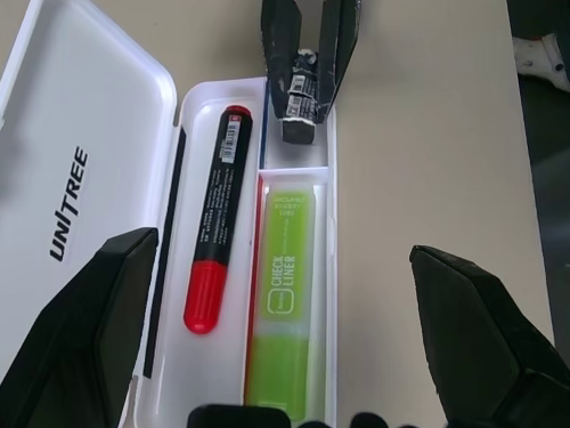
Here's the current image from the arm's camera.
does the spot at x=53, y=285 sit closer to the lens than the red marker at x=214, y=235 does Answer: yes
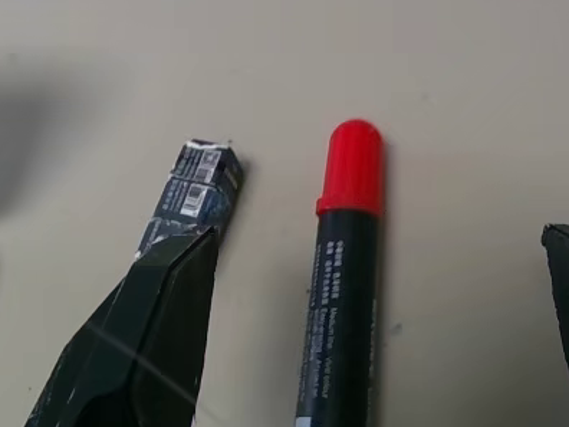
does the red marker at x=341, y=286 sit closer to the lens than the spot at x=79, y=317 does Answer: yes
